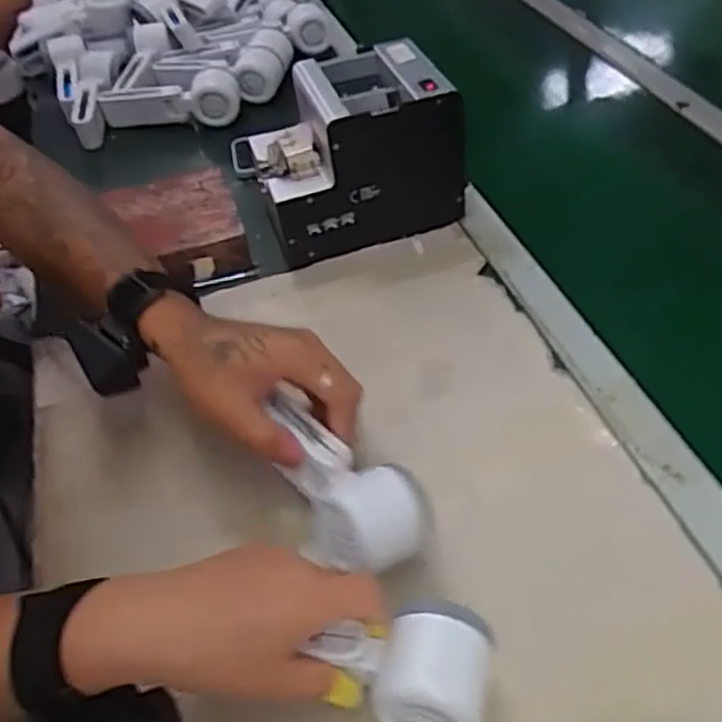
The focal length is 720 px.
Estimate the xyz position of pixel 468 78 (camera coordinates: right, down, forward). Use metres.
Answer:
(0.236, -0.614, 1.506)

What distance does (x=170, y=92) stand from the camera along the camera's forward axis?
83.4 cm

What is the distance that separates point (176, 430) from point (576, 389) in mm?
308

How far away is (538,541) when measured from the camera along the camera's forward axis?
478mm

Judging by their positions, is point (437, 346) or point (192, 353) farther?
point (437, 346)

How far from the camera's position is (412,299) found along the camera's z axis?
2.100 feet

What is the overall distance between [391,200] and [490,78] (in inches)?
39.06

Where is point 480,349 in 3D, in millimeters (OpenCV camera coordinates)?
(100, -11, 592)

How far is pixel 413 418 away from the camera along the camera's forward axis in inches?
21.75

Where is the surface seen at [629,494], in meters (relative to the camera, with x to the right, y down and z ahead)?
(0.185, 0.090, 0.486)

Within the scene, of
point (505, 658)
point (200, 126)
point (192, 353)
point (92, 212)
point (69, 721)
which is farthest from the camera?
point (200, 126)

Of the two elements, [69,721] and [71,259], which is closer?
[69,721]

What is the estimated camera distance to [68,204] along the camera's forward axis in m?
0.561

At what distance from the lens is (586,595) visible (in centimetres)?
44.7

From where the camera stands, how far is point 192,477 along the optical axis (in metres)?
0.544

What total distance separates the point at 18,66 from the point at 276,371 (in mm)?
687

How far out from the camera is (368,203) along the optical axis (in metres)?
0.653

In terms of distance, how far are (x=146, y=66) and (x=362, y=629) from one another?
734 millimetres

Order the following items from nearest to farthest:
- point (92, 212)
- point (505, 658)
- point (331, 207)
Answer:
point (505, 658), point (92, 212), point (331, 207)

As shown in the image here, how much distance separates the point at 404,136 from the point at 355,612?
39.5 centimetres

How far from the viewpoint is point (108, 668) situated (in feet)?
1.187

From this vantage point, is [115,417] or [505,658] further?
[115,417]

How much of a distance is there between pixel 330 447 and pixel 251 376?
0.230ft
